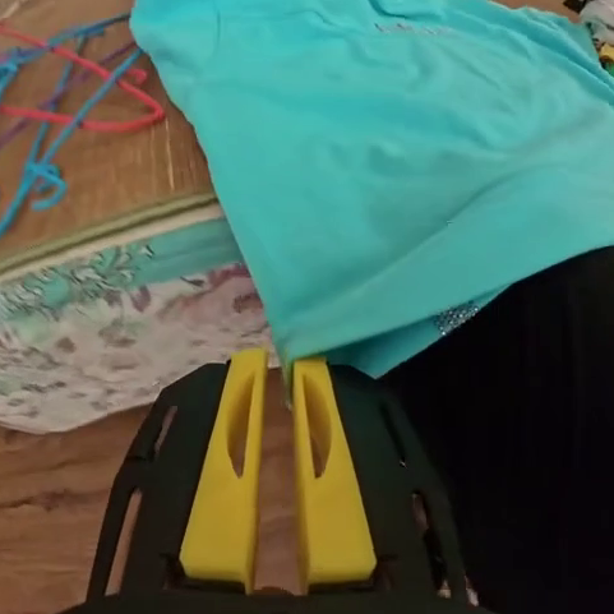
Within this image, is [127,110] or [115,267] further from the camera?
[127,110]

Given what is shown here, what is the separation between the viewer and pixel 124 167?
0.238 meters

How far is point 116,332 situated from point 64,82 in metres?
0.301

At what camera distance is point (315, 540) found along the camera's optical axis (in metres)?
0.061

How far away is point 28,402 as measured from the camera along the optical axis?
0.317 m

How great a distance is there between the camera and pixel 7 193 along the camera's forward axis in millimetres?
224

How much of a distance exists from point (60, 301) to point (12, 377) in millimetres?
137

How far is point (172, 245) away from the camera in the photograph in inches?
8.69

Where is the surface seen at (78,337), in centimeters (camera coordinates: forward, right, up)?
(25.6, -18.5, -2.0)

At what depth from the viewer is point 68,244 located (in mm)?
209

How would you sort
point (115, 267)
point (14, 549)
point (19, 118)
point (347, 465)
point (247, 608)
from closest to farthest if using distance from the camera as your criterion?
point (247, 608) → point (347, 465) → point (115, 267) → point (19, 118) → point (14, 549)

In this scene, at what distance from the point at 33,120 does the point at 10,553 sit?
34.32 inches

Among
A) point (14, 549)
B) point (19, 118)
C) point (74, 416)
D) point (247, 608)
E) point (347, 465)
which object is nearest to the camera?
point (247, 608)

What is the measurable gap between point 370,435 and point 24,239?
26.1 cm

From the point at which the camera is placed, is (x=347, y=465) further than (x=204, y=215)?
No

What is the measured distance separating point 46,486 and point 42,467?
0.044 m

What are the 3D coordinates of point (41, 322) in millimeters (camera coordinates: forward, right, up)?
(222, -195, -6)

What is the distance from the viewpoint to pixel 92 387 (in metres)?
0.341

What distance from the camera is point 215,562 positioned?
5.5 cm

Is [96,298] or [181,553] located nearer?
[181,553]

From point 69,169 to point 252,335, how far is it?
0.224 meters

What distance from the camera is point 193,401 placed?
0.301ft

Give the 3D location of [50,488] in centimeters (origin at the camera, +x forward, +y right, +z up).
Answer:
(59.0, -55.9, -37.7)
